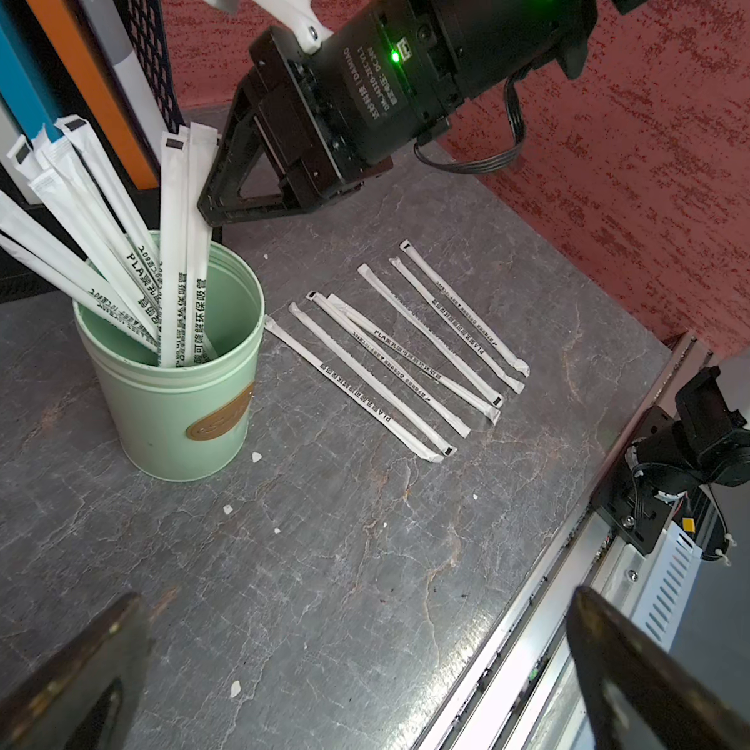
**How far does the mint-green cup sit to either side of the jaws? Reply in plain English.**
Lining my fingers up with the mint-green cup takes a sideways move of 107 millimetres to the left.

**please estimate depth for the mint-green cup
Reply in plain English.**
The scene depth at the mint-green cup is 257 millimetres.

